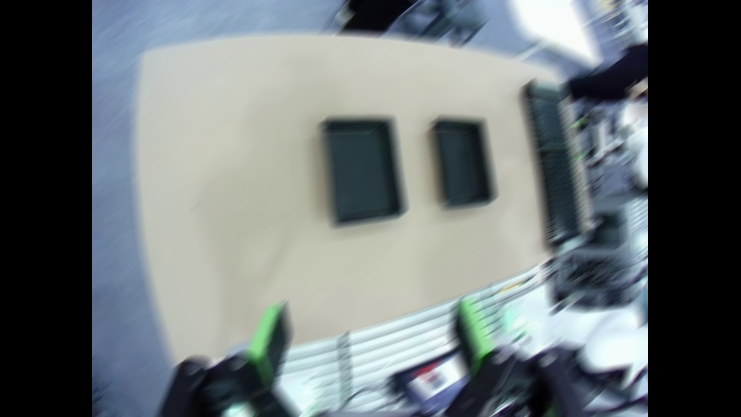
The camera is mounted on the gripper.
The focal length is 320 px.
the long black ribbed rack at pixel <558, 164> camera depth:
78cm
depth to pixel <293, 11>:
141cm
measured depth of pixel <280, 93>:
53cm
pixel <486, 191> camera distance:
67cm
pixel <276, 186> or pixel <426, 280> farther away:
pixel <426, 280>
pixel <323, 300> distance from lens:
55cm
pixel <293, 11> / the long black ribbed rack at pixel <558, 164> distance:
149cm
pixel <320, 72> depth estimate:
56cm
